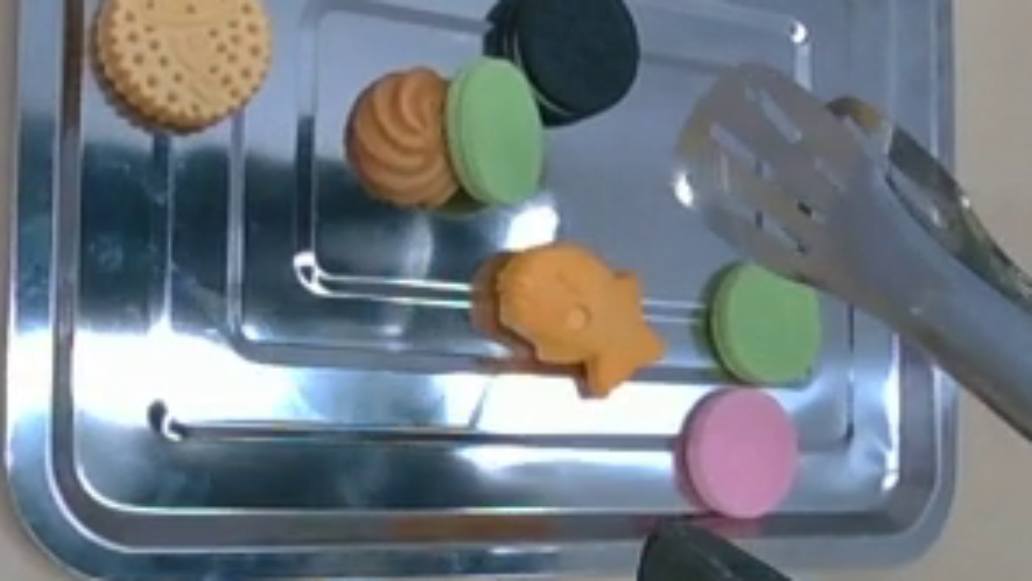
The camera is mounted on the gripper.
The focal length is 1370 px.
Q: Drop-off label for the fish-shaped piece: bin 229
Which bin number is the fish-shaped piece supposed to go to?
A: It is supposed to go to bin 229.
Q: I need the width of the cookies seen at column 575, row 316. Answer in inches.
A: 1.5
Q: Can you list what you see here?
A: Toy-like cookies, macarons, a fish-shaped piece, tongs, metal tray
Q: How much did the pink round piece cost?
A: I can't tell its price from a photo.
Q: Quick one: depth of the tray seen at column 50, row 173 in inches?
A: 14.3
Q: Along the viewing direction, how far away is the cookies seen at column 575, row 316 in inches?
A: 16.7
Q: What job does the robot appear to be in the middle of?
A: It seems to be picking up or sorting the items with a pair of tongs.
